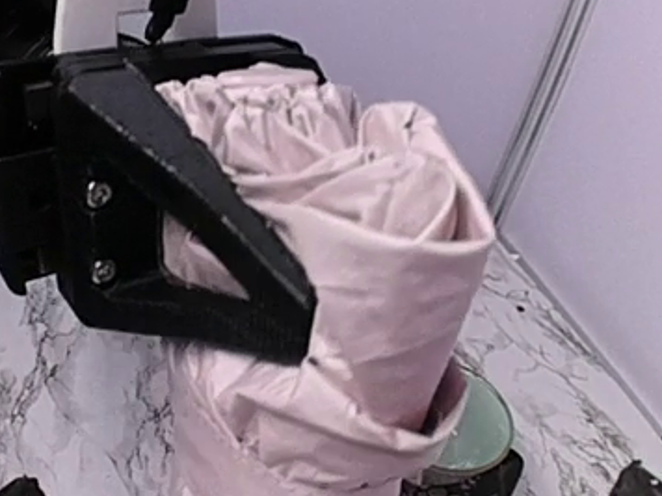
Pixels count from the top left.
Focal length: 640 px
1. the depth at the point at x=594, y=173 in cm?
It's about 81.4 cm away.
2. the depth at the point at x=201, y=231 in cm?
It's about 12.6 cm away.
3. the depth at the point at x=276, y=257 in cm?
It's about 11.8 cm away.
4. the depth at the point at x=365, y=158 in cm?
It's about 11.3 cm away.
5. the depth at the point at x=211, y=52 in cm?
It's about 16.6 cm away.
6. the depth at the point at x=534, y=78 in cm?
It's about 89.7 cm away.
